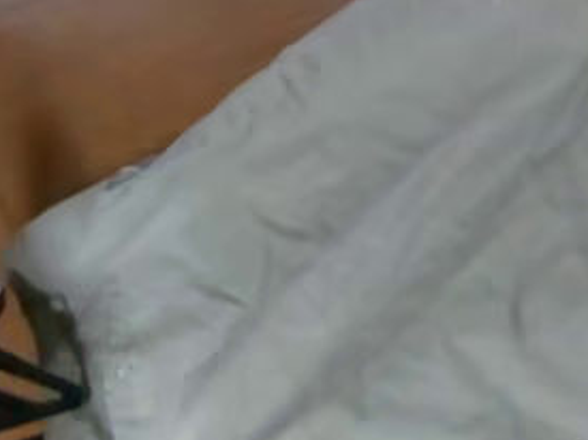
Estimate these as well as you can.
Looking at this photo, what's the depth of the spot at x=26, y=338 (inches)? Format: JSON
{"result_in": 25.8}

Which object lies further away from the lens, the spot at x=176, y=426 or the spot at x=67, y=154? Format: JSON
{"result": "spot at x=67, y=154"}

Seen from the camera, which is farther off, the spot at x=279, y=60 or the spot at x=580, y=54? Format: JSON
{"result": "spot at x=279, y=60"}

The spot at x=441, y=330 — depth (inches)? Format: JSON
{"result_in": 11.9}

